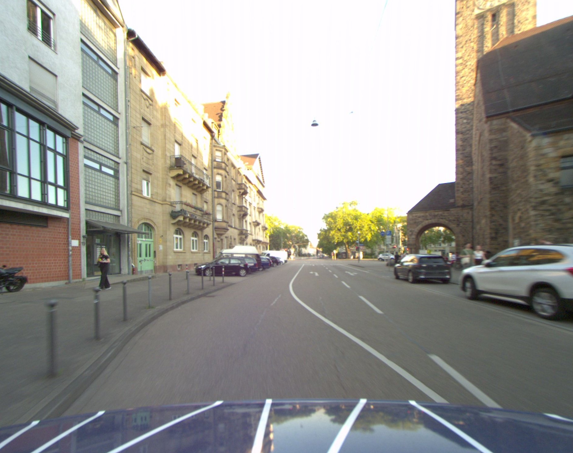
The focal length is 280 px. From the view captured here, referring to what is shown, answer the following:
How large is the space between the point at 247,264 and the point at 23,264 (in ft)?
43.2

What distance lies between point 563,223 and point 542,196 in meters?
1.46

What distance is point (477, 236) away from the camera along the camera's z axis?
29982mm

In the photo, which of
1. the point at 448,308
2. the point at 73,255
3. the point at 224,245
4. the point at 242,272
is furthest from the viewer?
the point at 224,245

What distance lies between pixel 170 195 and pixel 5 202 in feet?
41.5

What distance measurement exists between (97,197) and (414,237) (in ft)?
115

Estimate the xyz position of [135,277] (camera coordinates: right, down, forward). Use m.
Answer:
(-8.75, 2.96, 15.27)

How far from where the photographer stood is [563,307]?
18.6 feet

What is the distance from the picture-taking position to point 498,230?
1994 cm

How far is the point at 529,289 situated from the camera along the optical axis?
21.2 feet

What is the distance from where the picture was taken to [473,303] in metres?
8.51

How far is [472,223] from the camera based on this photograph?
34598 mm

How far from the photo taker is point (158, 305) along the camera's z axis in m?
8.70

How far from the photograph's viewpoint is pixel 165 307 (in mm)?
8457

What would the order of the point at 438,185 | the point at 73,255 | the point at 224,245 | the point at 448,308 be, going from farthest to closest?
the point at 438,185
the point at 224,245
the point at 73,255
the point at 448,308

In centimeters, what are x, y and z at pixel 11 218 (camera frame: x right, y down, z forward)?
(-1060, -32, 1015)

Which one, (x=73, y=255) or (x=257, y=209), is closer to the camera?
(x=73, y=255)

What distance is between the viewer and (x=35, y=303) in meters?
8.09

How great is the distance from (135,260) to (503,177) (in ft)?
82.4

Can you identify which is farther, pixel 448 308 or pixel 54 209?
pixel 54 209

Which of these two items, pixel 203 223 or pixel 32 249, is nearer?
pixel 32 249

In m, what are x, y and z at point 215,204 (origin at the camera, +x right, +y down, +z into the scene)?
(-8.56, -2.52, 33.19)

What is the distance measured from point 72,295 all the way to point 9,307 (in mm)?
2420
